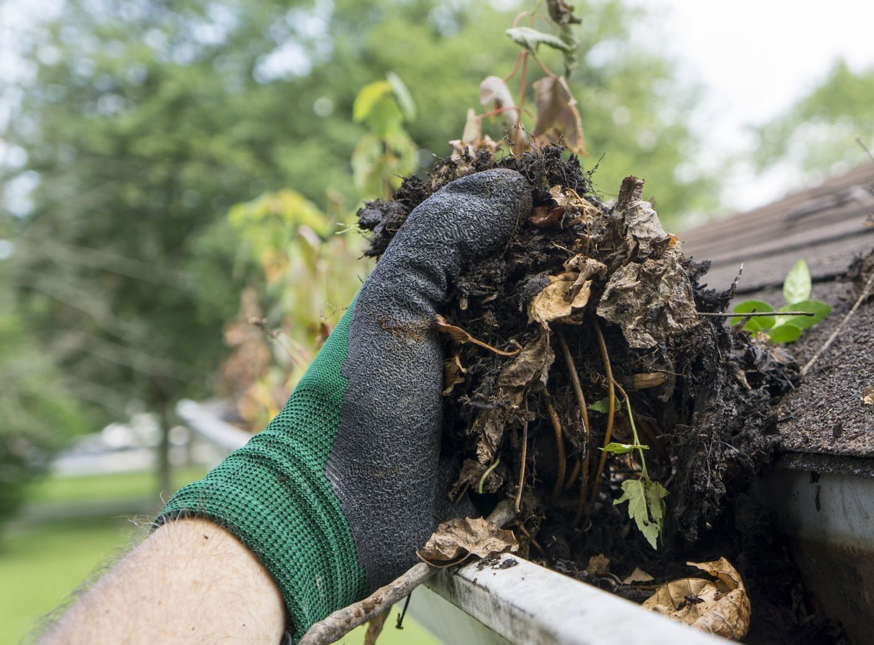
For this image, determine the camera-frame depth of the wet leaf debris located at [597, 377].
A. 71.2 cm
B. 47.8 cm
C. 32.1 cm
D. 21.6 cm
C
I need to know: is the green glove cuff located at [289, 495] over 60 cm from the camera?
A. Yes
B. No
B
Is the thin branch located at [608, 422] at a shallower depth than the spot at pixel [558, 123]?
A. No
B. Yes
B
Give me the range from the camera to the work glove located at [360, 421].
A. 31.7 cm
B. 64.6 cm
A
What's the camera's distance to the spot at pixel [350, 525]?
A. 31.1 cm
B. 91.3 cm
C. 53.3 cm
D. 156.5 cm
A
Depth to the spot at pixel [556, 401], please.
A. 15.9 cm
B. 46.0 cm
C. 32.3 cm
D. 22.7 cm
C
